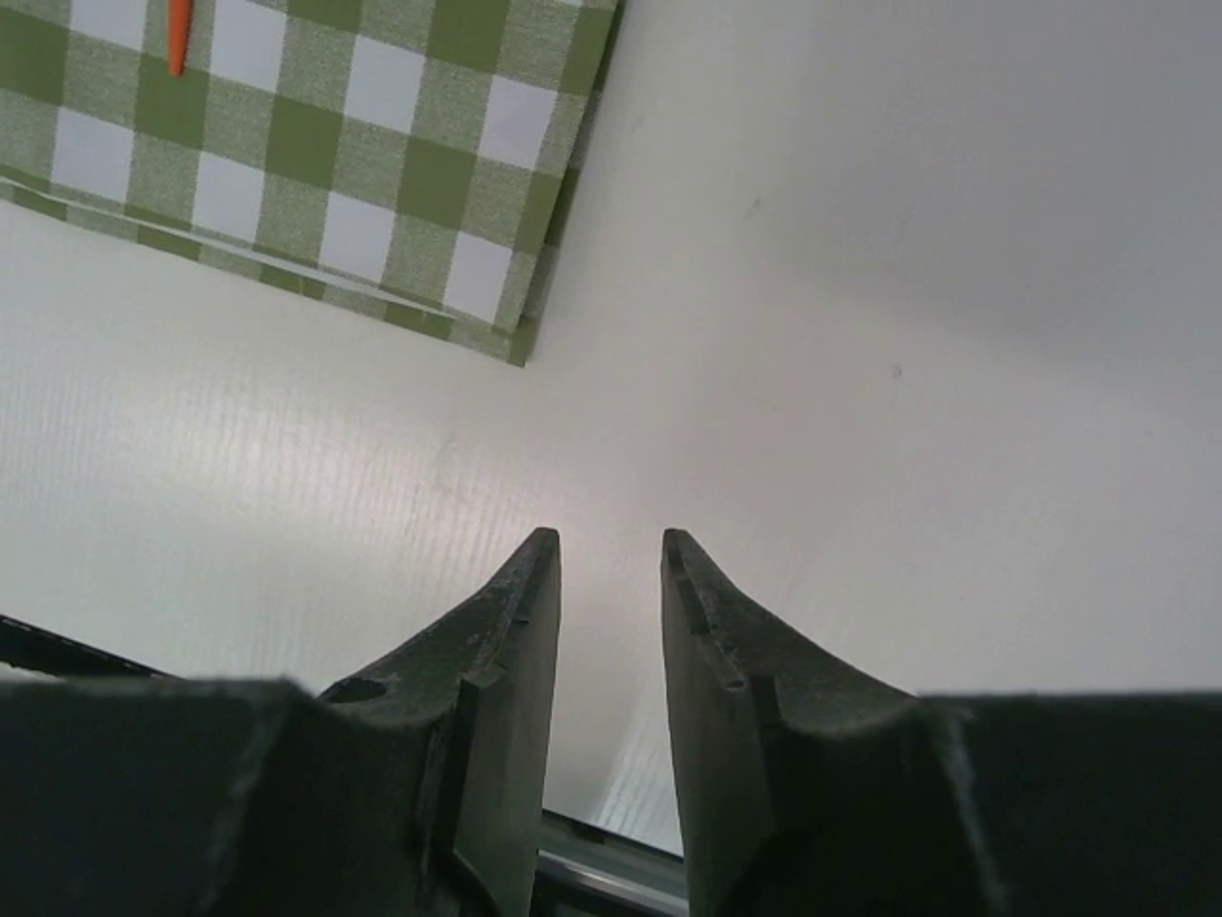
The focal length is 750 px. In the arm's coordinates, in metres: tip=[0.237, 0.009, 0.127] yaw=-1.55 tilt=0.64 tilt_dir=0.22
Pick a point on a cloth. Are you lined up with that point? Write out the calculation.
Cloth: at (358, 153)
Going straight down, the gripper lands at: (657, 418)
Offset right in the image ≈ -0.102 m
Offset up in the image ≈ 0.089 m
Image right, in the arm's axes = (cos(yaw), sin(yaw)) = (cos(-1.55), sin(-1.55)) = (0.021, -1.000)
Image up, in the arm's axes = (-sin(yaw), cos(yaw)) = (1.000, 0.021)
Move = offset right · image right + offset up · image up = -0.102 · (0.021, -1.000) + 0.089 · (1.000, 0.021) = (0.087, 0.104) m
Goal = tip + move = (0.237, 0.009) + (0.087, 0.104) = (0.324, 0.113) m
Length of the move = √(0.087² + 0.104²) = 0.136 m
Lined up (within 0.02 m)? 0.136 ≥ 0.02, so no
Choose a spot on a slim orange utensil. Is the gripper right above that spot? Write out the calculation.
Slim orange utensil: at (180, 42)
Going straight down, the gripper lands at: (657, 418)
Offset right in the image ≈ -0.160 m
Offset up in the image ≈ 0.124 m
Image right, in the arm's axes = (cos(yaw), sin(yaw)) = (cos(-1.55), sin(-1.55)) = (0.021, -1.000)
Image up, in the arm's axes = (-sin(yaw), cos(yaw)) = (1.000, 0.021)
Move = offset right · image right + offset up · image up = -0.160 · (0.021, -1.000) + 0.124 · (1.000, 0.021) = (0.121, 0.163) m
Goal = tip + move = (0.237, 0.009) + (0.121, 0.163) = (0.358, 0.172) m
Length of the move = √(0.121² + 0.163²) = 0.203 m
Lined up (within 0.02 m)? 0.203 ≥ 0.02, so no
